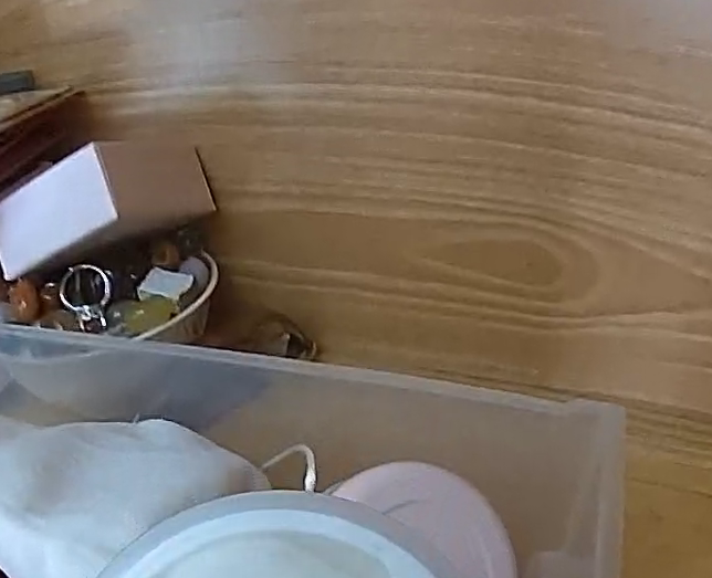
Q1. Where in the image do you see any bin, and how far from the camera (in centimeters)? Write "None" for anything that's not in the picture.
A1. (601,507), 14.0 centimeters

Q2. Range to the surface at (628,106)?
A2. About 24.7 centimeters.

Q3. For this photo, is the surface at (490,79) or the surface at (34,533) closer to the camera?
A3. The surface at (34,533).

